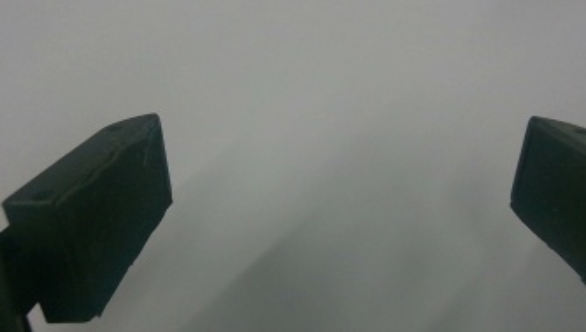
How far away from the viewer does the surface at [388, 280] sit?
11.1 cm from the camera.

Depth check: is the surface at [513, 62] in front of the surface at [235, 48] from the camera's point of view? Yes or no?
Yes.

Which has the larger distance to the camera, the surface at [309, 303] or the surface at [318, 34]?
The surface at [318, 34] is deeper.

